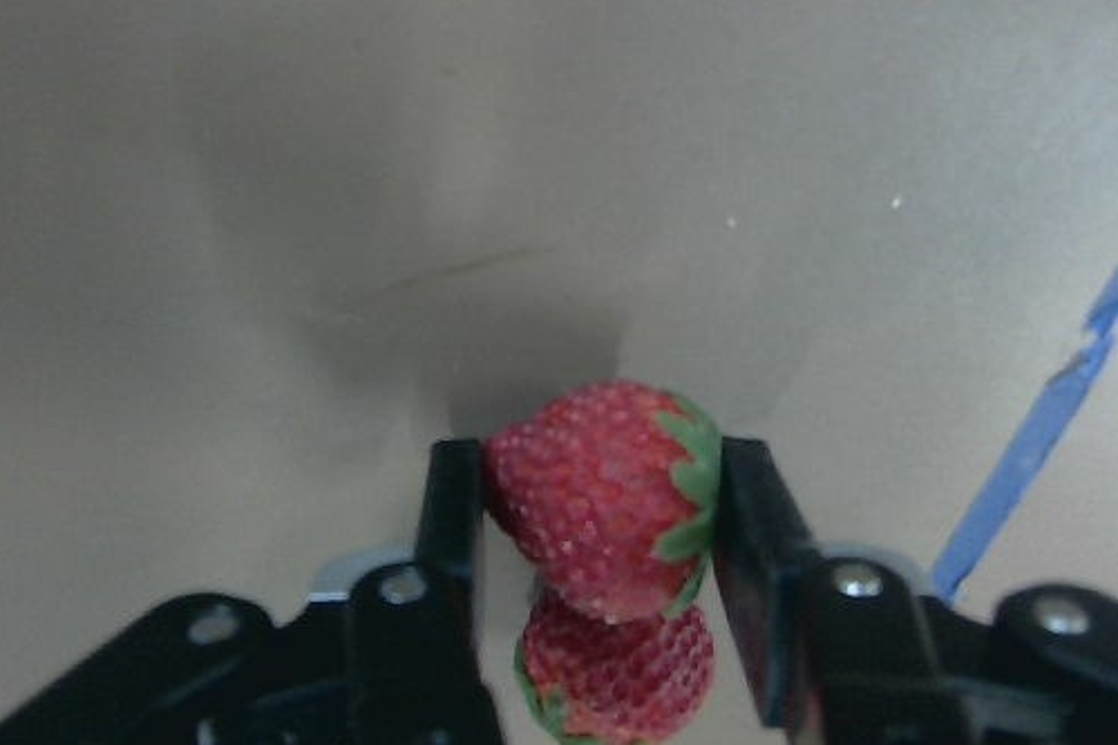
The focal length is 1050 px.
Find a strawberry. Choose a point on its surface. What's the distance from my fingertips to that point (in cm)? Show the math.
Where the fingertips would meet: pixel (600, 504), depth ≈ 15.9 cm
Strawberry: pixel (604, 482), depth ≈ 13.5 cm
Forward = object depth - fingertip depth = 13.5 - 15.9 = -2.4 cm
Right of the fingertips ≈ -0.1 cm
Down from the fingertips ≈ -0.9 cm
Straight-line distance = √(forward² + right² + down²) = √((-2.4)² + (-0.1)² + (-0.9)²) = 2.6 cm
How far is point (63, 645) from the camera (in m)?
0.17
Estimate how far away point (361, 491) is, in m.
0.16
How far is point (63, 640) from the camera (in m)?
0.17
